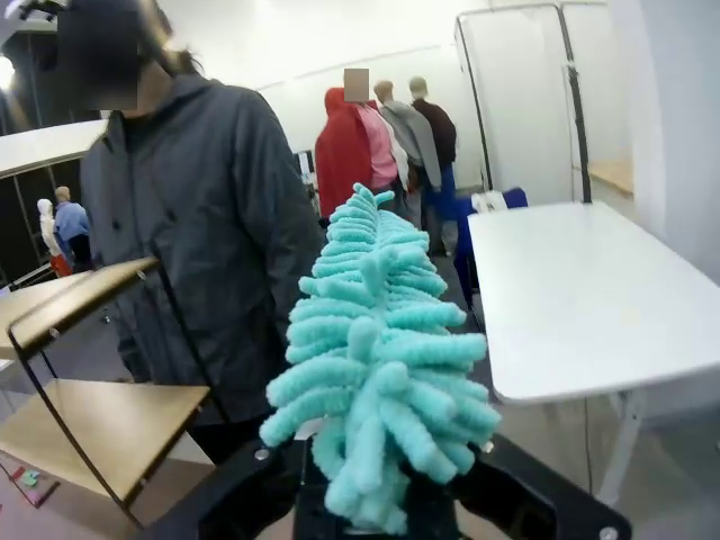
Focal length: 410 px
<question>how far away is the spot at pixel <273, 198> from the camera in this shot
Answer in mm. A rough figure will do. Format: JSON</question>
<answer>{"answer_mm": 600}</answer>
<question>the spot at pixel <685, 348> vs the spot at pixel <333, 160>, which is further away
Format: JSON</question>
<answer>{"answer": "spot at pixel <333, 160>"}</answer>
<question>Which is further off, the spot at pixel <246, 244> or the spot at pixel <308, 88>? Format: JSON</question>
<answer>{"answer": "spot at pixel <308, 88>"}</answer>
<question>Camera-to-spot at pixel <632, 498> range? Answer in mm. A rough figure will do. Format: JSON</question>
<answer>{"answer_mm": 1053}</answer>
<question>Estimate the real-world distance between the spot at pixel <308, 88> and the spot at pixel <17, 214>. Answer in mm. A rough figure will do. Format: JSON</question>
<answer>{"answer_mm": 5530}</answer>
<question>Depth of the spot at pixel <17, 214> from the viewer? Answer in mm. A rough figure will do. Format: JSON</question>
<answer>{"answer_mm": 5199}</answer>
